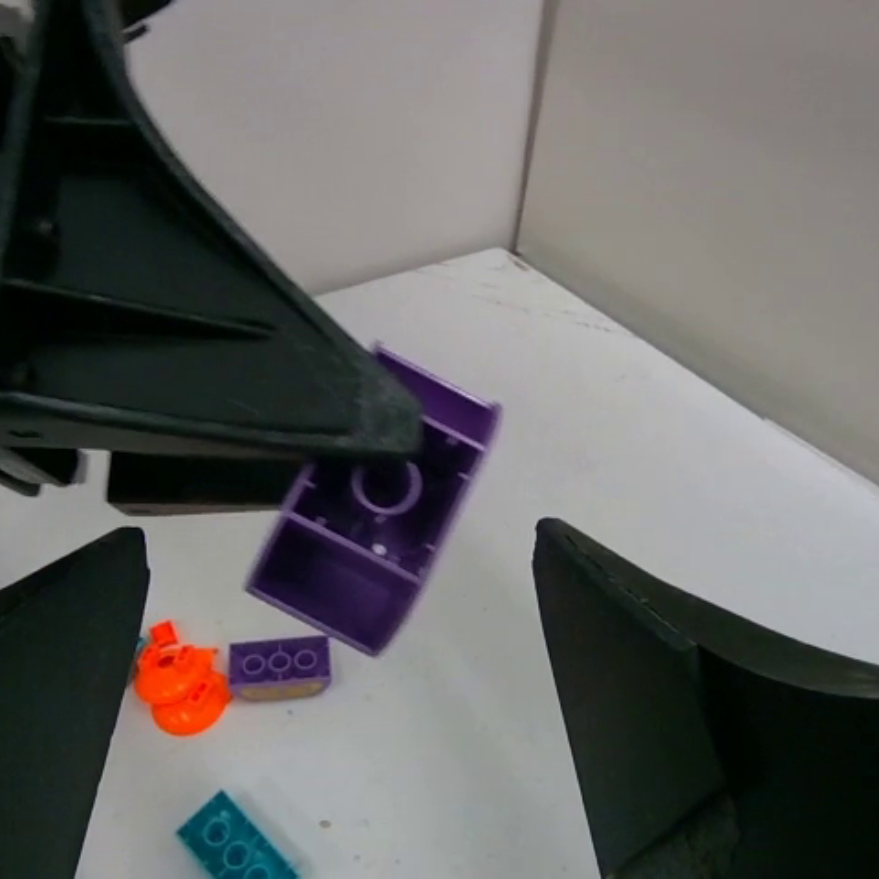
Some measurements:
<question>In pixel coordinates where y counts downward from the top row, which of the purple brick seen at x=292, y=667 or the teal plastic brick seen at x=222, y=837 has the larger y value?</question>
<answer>The teal plastic brick</answer>
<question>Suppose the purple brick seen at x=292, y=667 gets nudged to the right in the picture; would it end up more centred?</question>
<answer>Yes</answer>
